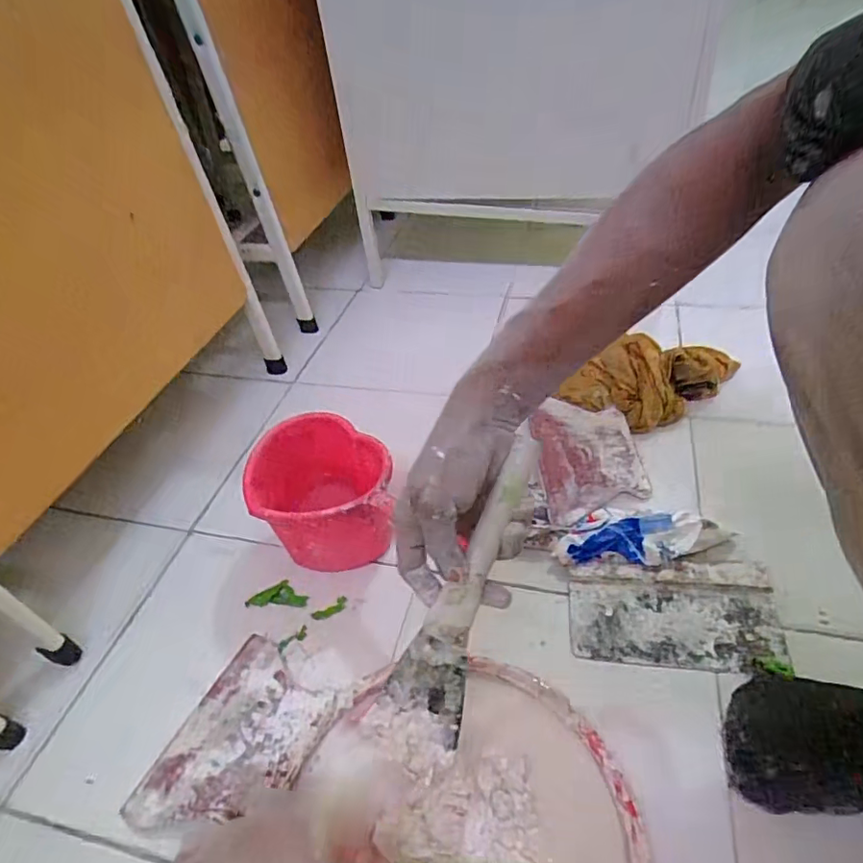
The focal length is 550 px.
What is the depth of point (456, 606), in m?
0.379
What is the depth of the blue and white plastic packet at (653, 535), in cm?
58.1
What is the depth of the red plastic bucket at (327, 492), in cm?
59.9
